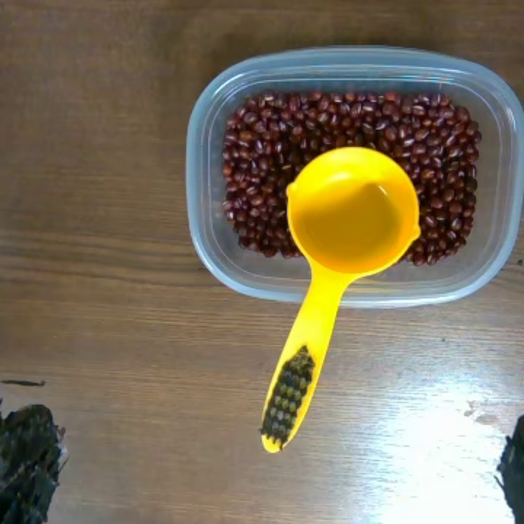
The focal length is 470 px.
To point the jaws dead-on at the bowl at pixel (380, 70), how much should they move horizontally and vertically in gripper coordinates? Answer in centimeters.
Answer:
Move the gripper 4.2 cm right and 6.1 cm up.
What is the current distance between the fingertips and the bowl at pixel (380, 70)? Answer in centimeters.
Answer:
Estimated at 18.0 cm.
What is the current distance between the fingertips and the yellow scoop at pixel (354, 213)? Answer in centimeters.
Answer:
Estimated at 16.1 cm.
